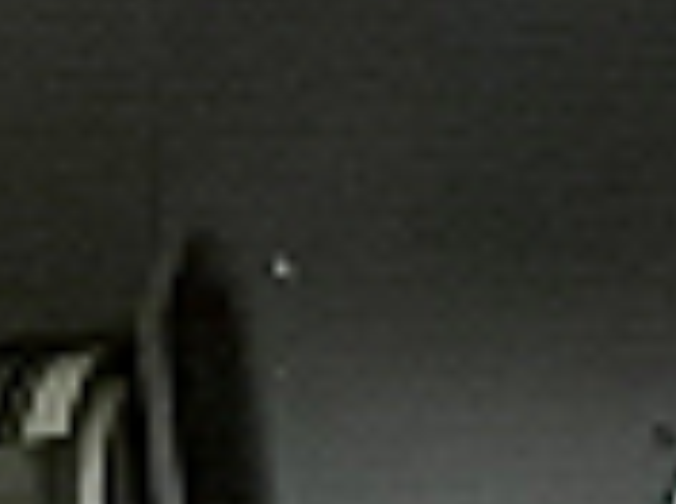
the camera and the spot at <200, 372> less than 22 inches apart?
yes
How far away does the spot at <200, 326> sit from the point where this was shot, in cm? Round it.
41 centimetres
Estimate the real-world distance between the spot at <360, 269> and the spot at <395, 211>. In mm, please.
26 millimetres
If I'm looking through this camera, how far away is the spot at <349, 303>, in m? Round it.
0.41 metres
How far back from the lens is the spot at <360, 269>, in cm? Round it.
41 centimetres
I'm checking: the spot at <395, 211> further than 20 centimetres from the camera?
yes
